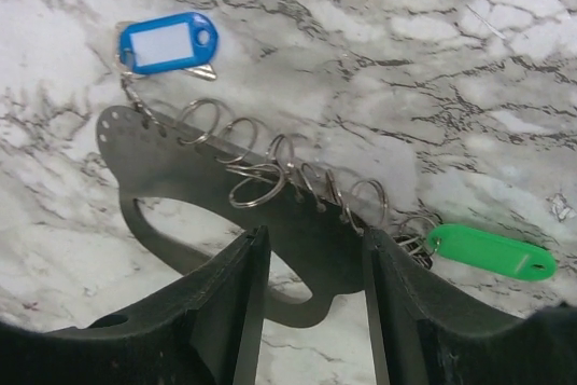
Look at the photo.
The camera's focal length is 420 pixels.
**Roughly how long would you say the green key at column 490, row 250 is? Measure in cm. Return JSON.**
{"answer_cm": 5.0}

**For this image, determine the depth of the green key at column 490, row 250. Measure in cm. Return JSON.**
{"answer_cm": 16.8}

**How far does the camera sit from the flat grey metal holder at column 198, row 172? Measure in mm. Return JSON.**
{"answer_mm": 195}

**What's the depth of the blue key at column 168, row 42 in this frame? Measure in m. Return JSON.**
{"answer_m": 0.184}

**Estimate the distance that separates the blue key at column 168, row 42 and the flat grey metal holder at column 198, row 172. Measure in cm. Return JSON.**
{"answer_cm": 5.8}

